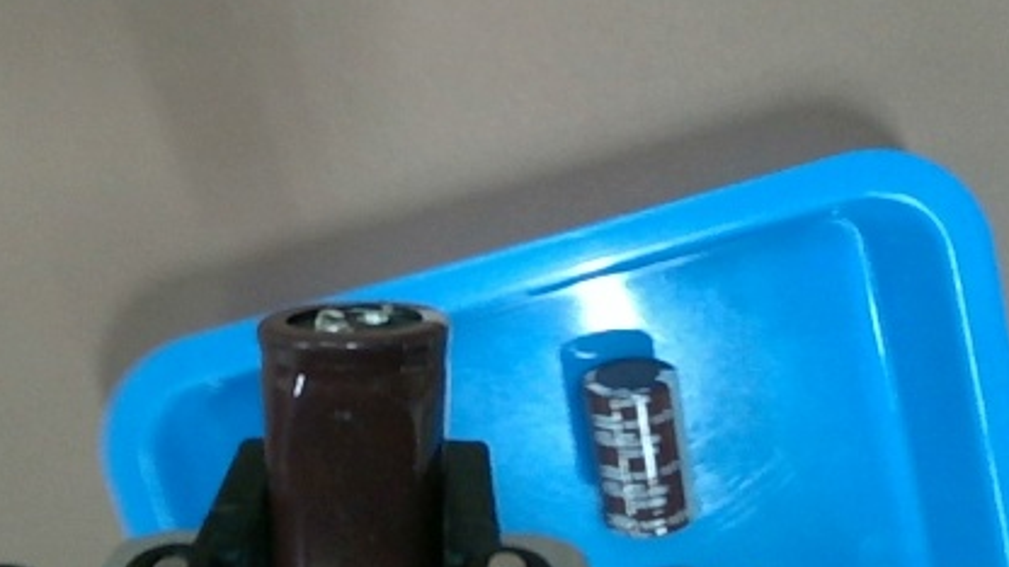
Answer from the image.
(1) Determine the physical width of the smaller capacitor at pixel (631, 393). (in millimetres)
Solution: 25 mm
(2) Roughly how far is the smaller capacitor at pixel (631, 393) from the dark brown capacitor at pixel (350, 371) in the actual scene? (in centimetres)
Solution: 15.7 cm
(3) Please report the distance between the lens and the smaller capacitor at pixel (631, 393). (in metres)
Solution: 0.270 m
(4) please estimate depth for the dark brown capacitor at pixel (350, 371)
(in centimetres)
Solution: 13.4 cm
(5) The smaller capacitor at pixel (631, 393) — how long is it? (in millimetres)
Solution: 51 mm
